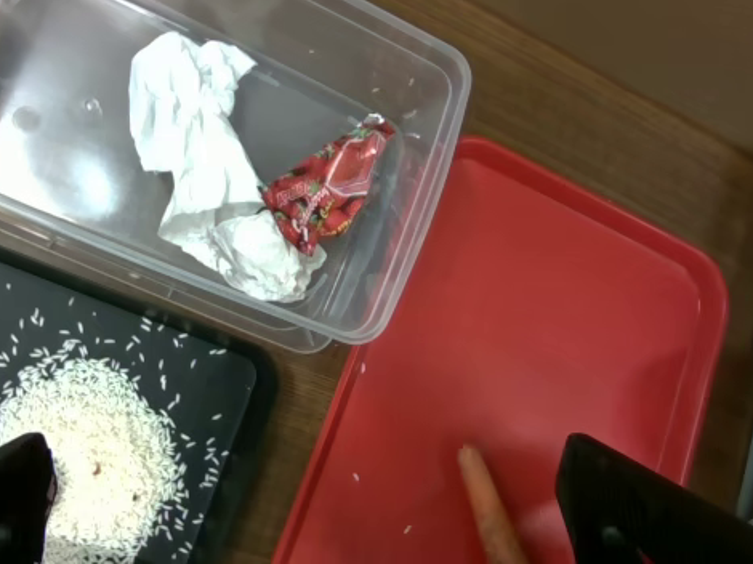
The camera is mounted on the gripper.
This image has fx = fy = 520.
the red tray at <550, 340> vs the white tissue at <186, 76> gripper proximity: the white tissue
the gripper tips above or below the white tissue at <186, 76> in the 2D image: below
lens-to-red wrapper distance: 354 mm
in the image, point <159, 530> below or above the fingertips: below
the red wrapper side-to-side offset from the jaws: 3 mm to the right
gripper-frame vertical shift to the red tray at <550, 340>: 156 mm down
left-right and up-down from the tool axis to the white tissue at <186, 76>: 80 mm to the left; 41 mm up
